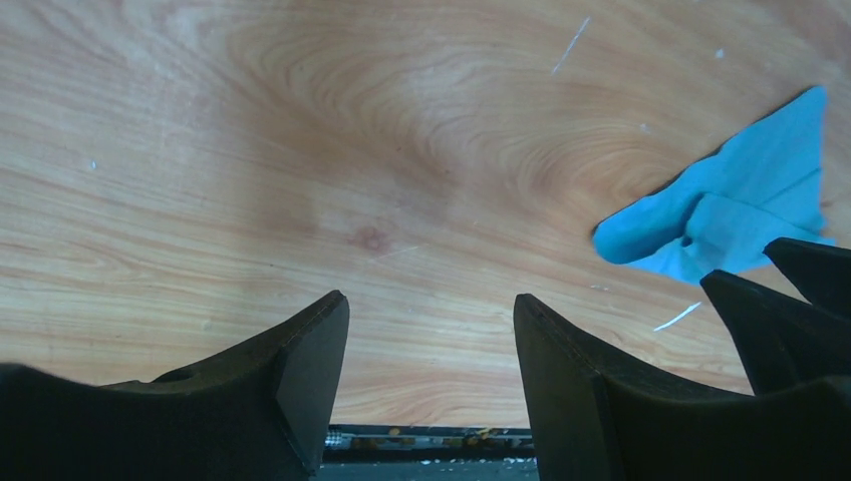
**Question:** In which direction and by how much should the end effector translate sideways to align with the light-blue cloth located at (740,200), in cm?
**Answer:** right by 16.2 centimeters

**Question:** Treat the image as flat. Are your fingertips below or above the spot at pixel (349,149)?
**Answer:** below

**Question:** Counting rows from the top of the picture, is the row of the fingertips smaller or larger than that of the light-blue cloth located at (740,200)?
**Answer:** larger

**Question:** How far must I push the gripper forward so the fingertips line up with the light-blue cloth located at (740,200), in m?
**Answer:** around 0.086 meters

